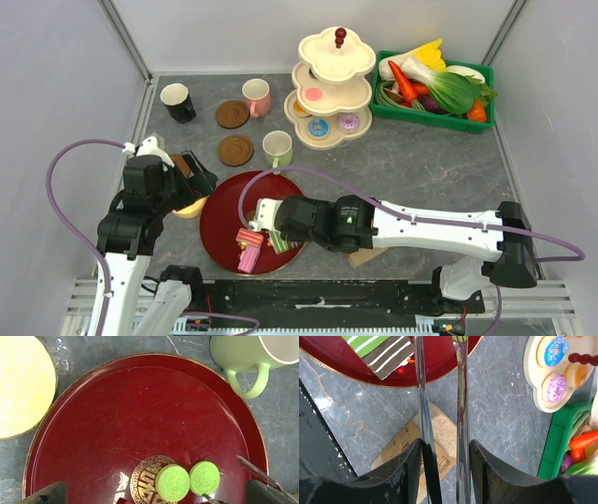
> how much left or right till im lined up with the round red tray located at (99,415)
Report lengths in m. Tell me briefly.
Approximately 0.063 m to the left.
